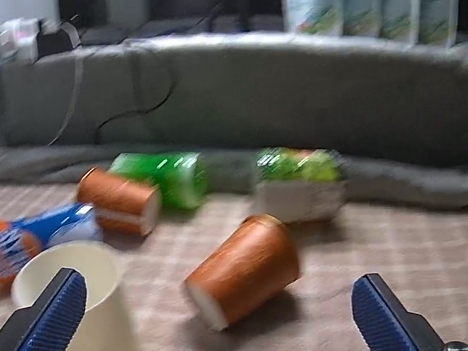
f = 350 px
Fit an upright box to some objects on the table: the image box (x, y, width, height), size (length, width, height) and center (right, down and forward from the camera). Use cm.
brown paper cup: [184, 215, 117, 115]; [8.6, 4.9, 6.4]; [0.7, 8.6, 27.6] cm

